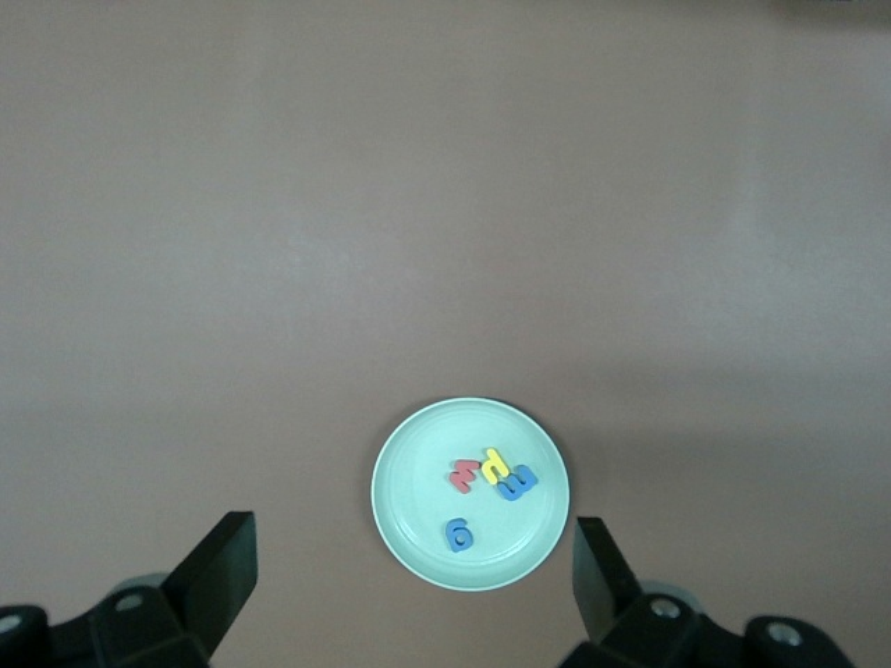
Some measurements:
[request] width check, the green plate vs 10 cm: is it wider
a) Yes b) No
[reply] a
